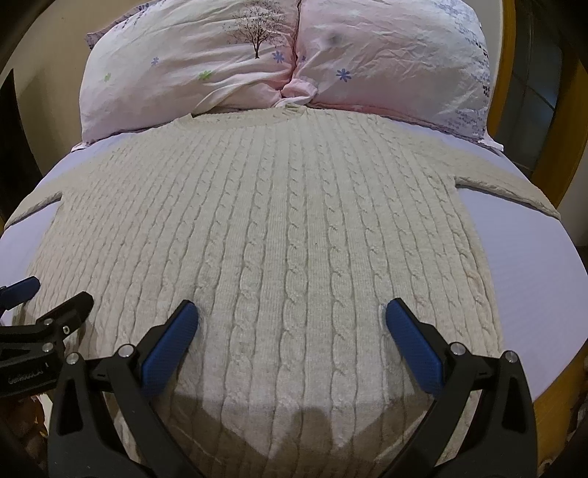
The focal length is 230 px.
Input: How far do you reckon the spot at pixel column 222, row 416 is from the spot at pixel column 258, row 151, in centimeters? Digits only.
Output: 23.5
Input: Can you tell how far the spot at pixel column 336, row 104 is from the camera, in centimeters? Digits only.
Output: 34.2
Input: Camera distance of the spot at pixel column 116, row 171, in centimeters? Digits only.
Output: 22.6
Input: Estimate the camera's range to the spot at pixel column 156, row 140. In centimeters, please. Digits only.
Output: 27.9
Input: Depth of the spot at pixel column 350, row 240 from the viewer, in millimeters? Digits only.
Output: 147
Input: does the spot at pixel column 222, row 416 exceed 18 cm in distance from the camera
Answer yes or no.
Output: no
